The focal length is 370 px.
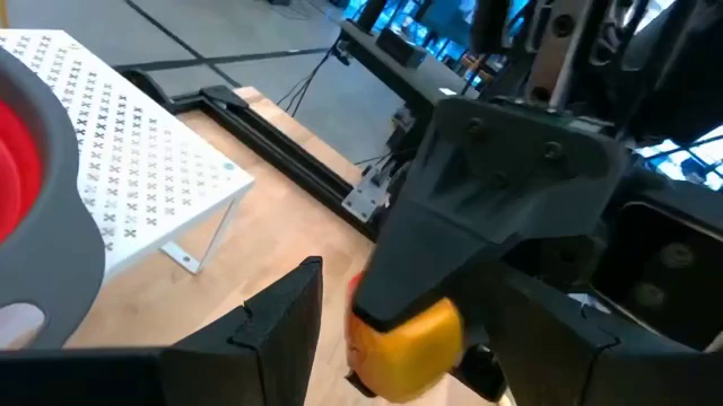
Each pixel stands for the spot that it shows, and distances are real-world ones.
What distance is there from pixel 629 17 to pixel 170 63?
8.640ft

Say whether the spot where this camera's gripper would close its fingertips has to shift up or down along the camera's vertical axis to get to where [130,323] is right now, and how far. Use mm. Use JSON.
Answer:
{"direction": "down", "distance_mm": 82}

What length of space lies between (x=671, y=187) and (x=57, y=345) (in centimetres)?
19.5

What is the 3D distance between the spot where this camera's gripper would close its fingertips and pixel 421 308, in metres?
0.026

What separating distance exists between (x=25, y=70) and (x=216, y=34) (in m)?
3.245

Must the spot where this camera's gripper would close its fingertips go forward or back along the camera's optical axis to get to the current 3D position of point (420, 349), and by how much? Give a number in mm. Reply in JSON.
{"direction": "back", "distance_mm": 26}

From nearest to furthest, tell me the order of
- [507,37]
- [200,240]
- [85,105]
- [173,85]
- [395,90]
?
[507,37] → [85,105] → [200,240] → [395,90] → [173,85]

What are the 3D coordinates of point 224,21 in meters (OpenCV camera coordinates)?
(-1.238, -1.634, 3.206)

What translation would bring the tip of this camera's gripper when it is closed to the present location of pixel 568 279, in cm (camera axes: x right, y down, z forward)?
(6.6, 0.8, 2.6)

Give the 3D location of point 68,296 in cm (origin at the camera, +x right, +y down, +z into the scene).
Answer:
(-8.7, 2.6, 10.6)

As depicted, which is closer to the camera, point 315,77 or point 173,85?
point 173,85

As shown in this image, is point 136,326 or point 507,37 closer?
point 507,37

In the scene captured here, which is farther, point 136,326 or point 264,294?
point 136,326

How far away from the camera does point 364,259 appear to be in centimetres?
54.9

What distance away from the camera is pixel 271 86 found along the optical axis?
2.815 meters

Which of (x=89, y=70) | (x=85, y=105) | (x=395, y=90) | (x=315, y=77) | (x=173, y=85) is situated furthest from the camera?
(x=315, y=77)

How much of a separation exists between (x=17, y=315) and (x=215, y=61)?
2886 millimetres

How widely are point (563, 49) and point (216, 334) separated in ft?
0.388

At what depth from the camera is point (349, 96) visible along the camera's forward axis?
3.535 m

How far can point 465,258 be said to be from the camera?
88mm

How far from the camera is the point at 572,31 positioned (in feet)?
0.350

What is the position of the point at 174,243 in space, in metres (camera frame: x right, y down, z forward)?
(-0.205, 0.039, 0.393)

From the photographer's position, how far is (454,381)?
1.552 ft

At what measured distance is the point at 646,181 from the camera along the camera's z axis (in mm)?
126

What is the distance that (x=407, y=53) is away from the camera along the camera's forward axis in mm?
982

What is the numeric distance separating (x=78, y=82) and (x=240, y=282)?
0.767 ft

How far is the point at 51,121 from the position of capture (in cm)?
14.7
